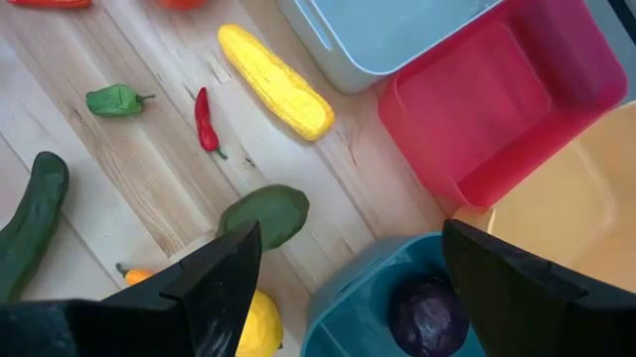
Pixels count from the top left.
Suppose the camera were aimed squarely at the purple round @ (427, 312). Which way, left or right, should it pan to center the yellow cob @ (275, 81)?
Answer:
left
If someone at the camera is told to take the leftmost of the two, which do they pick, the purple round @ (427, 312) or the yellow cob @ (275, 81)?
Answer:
the yellow cob
